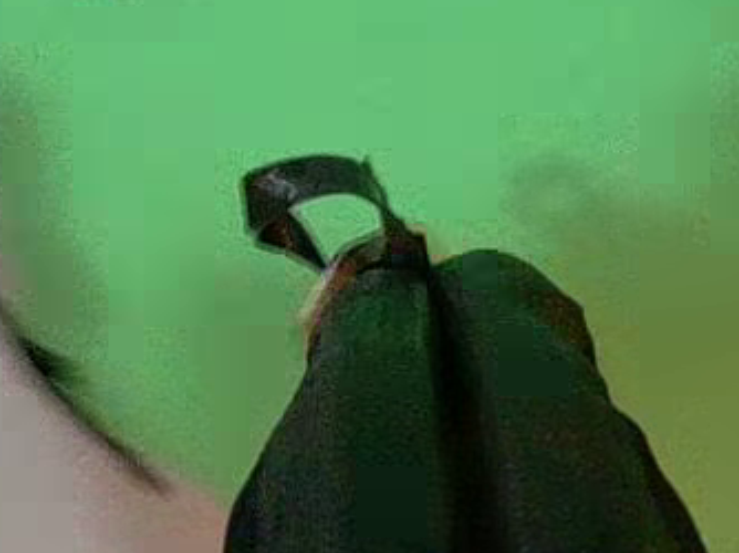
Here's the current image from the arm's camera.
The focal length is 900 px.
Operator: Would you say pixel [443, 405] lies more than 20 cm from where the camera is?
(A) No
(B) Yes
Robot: A
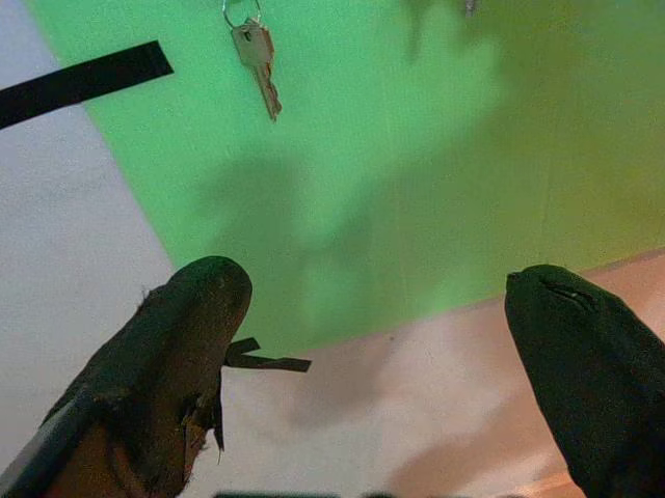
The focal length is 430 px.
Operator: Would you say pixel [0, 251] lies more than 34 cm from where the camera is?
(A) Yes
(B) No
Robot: B
